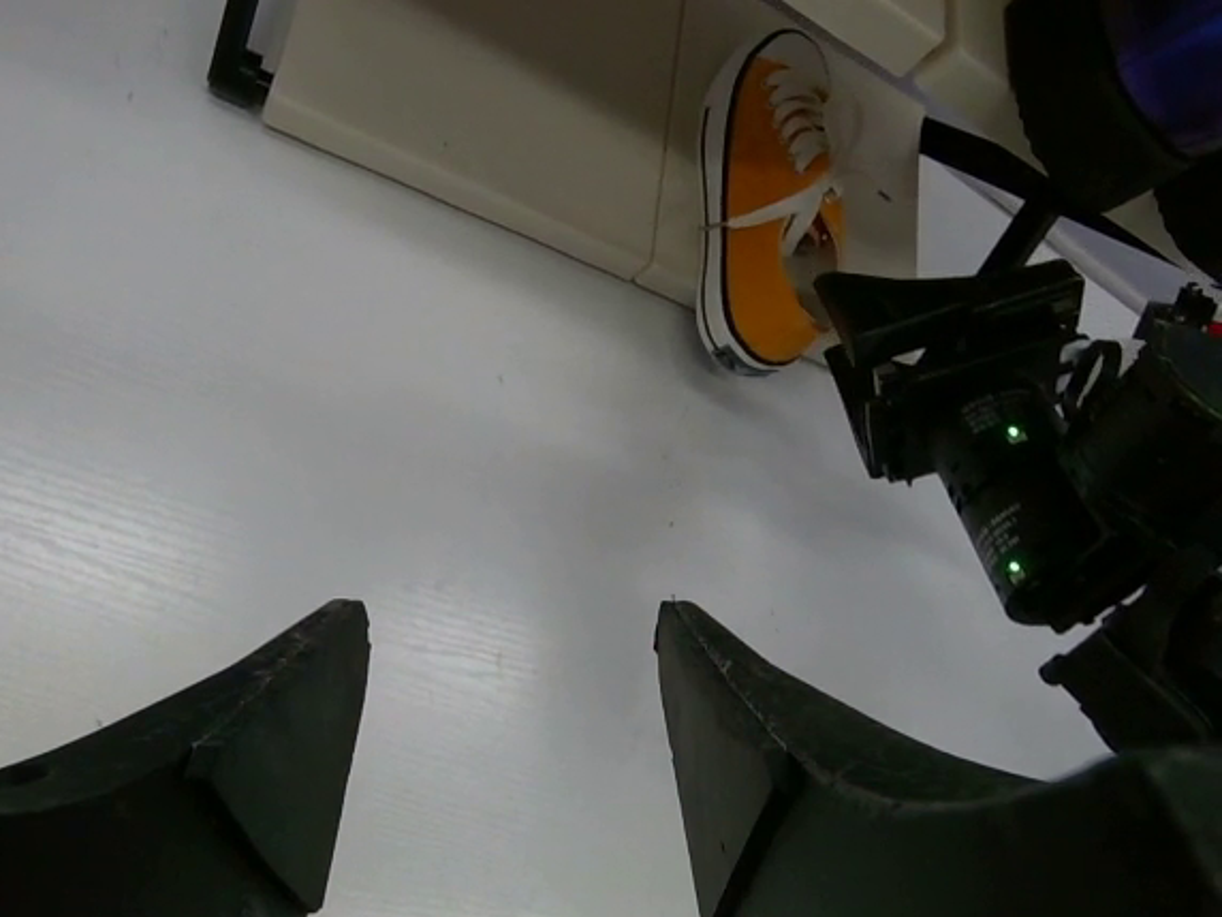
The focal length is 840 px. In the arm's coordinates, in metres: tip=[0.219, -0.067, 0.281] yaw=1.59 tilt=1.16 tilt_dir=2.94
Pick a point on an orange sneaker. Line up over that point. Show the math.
Orange sneaker: at (774, 193)
Spot straight below the gripper: (267, 675)
Error right in the picture ≈ 0.248 m
Error up in the picture ≈ 0.272 m
Picture right, in the arm's axes = (cos(yaw), sin(yaw)) = (cos(1.59), sin(1.59)) = (-0.019, 1.000)
Picture up, in the arm's axes = (-sin(yaw), cos(yaw)) = (-1.000, -0.019)
Move = error right × picture right + error up × picture up = 0.248 × (-0.019, 1.000) + 0.272 × (-1.000, -0.019) = (-0.277, 0.243) m
Target = tip + move = (0.219, -0.067) + (-0.277, 0.243) = (-0.058, 0.176) m
Length of the move = √((-0.277)² + 0.243²) = 0.368 m
Already lined up (within 0.02 m)? 0.368 ≥ 0.02, so no
